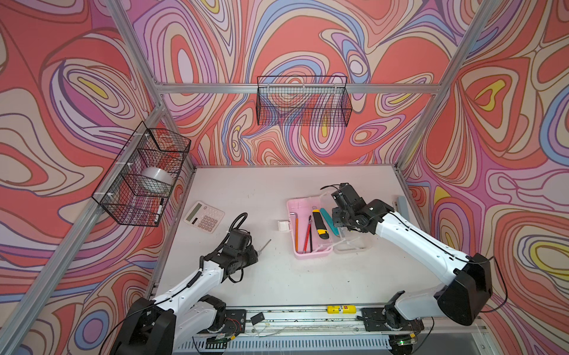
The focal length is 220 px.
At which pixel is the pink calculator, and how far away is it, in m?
(202, 216), 0.999 m
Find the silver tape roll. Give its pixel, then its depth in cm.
(152, 174), 74.9 cm
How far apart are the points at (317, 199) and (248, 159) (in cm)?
48.7
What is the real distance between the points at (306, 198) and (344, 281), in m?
0.370
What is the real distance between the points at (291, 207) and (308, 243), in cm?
20.2
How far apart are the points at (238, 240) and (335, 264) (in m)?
0.434
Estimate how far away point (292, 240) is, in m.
0.874
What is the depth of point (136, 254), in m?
0.820
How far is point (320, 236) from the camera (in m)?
0.873
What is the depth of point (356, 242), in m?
0.939
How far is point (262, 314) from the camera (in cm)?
76.4
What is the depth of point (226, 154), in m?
1.219
